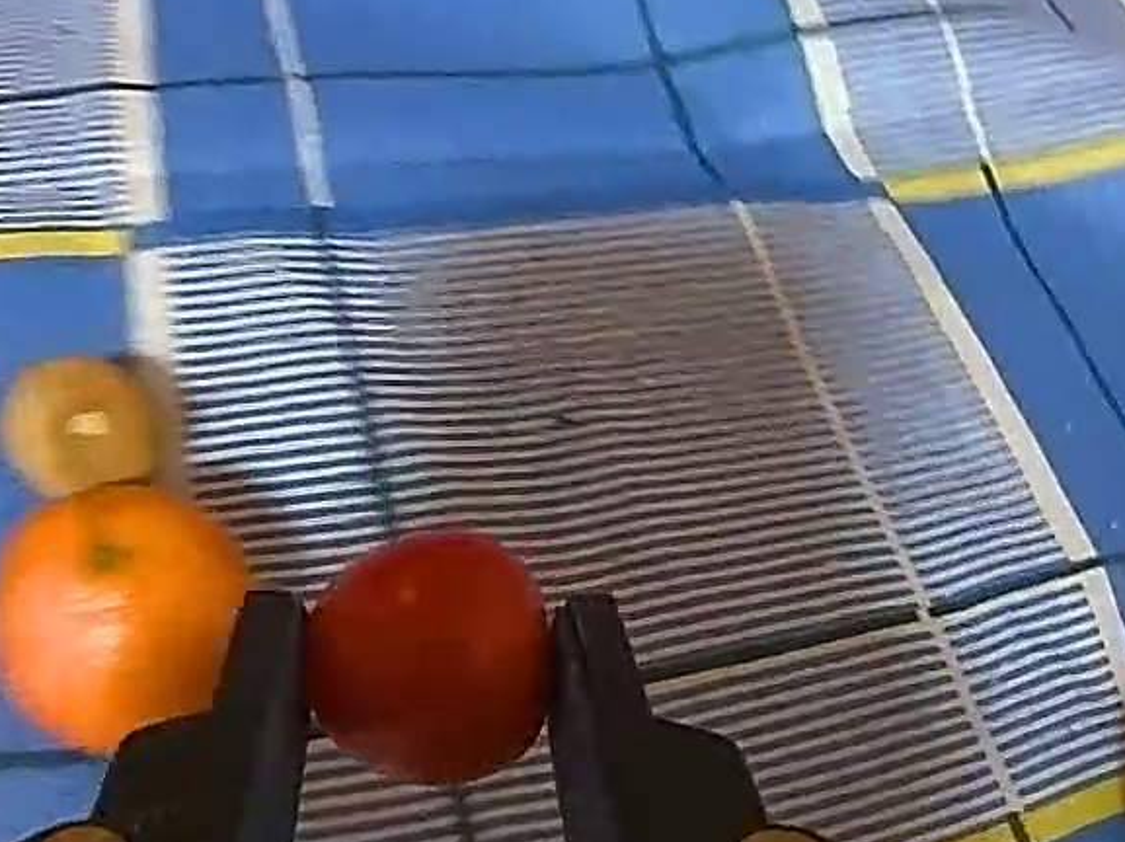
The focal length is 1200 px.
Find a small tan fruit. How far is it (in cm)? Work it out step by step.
Location: (82, 421)
Opposite edges: (1, 440), (154, 408)
Apparent span = √((154 - 1)² + (440 - 408)²) = 156 px
Physical span ≈ 2.6 cm
Depth = focal length · physical span / apparent span = 1200 · 2.6 / 156 = 20.0 cm
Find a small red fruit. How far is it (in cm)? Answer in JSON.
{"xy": [433, 655], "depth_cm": 11.4}
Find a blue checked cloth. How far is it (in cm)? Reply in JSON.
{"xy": [628, 47], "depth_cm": 29.4}
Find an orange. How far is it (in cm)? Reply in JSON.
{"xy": [106, 632], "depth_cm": 15.4}
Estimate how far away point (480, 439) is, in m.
0.218
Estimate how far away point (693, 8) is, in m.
0.293
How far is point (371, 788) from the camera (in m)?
0.172
